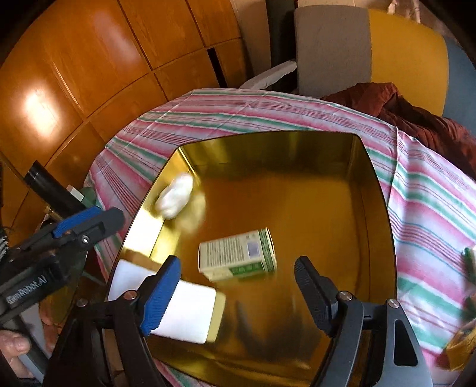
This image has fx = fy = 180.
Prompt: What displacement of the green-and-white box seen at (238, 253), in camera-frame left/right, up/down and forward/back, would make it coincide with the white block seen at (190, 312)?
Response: left 0.043 metres / down 0.054 metres / back 0.019 metres

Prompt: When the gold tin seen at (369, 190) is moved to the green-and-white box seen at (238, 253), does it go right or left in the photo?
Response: left

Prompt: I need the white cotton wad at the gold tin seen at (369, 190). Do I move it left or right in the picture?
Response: right

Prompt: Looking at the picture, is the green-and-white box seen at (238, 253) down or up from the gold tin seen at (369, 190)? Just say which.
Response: down

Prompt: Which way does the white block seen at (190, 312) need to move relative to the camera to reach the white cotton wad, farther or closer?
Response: farther

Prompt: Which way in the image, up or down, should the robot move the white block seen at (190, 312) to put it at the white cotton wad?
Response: up

